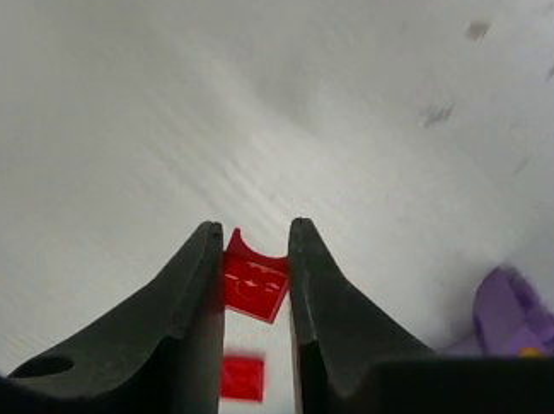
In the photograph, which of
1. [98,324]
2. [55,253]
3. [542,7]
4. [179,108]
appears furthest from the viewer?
[55,253]

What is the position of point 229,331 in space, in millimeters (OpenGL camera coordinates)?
(-16, -41, -230)

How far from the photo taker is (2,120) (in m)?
0.20

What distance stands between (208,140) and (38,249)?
0.07 metres

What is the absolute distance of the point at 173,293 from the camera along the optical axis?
0.332 ft

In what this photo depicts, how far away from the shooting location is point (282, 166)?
203mm

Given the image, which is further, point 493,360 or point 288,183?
point 288,183

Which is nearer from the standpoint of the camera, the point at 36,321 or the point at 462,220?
the point at 462,220

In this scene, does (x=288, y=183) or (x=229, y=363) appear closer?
(x=288, y=183)

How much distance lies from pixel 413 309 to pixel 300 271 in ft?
0.39

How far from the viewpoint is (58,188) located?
21.3 centimetres

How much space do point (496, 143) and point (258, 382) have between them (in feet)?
0.37

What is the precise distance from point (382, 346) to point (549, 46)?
133 mm

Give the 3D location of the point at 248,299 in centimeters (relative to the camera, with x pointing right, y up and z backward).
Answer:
(-0.6, -2.0, -15.1)

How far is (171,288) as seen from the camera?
0.10 meters

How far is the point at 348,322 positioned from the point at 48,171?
148 millimetres

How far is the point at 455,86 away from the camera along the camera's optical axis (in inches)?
7.41

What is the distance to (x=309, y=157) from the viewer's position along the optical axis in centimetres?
20.1

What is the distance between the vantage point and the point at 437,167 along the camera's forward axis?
19.9cm

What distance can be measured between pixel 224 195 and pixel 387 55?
6.5cm

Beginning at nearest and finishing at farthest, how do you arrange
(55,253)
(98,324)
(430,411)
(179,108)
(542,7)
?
(430,411) < (98,324) < (542,7) < (179,108) < (55,253)

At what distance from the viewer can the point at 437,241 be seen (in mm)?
209

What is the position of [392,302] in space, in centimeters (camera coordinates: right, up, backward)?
(3.7, -3.0, -22.0)
